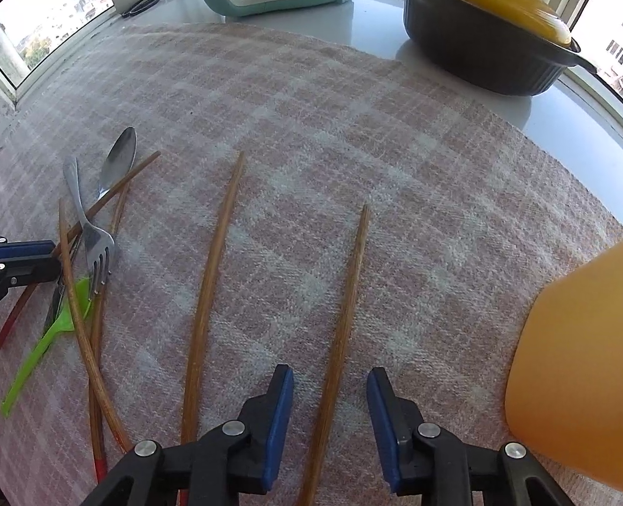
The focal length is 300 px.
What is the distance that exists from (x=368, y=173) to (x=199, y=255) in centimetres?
9.9

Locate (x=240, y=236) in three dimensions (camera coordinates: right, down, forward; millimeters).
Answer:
(-36, -9, 146)

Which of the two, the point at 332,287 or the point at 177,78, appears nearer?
the point at 332,287

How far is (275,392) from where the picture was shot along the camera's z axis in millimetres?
92

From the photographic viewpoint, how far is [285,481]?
0.336ft

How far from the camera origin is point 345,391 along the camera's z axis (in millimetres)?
117

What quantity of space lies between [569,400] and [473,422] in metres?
0.06

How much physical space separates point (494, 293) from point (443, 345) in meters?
0.04

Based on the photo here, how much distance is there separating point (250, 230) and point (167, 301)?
56mm

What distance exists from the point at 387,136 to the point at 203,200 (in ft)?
0.37

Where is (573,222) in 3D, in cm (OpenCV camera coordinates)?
(17.5, -3.0, 14.0)

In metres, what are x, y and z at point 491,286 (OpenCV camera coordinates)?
(0.092, 0.014, 0.129)

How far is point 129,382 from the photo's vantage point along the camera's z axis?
122 mm

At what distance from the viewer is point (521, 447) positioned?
2.10 inches

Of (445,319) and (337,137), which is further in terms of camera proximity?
(337,137)

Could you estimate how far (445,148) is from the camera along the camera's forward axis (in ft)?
0.53

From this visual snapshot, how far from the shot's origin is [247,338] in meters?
0.13

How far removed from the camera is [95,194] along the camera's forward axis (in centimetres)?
16.9

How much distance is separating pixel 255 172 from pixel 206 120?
0.219 ft

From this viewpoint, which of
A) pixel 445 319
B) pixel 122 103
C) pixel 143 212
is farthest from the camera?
pixel 122 103

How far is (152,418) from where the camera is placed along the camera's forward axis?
11.5cm

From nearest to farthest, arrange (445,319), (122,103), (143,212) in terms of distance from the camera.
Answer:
(445,319), (143,212), (122,103)

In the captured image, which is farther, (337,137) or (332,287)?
(337,137)
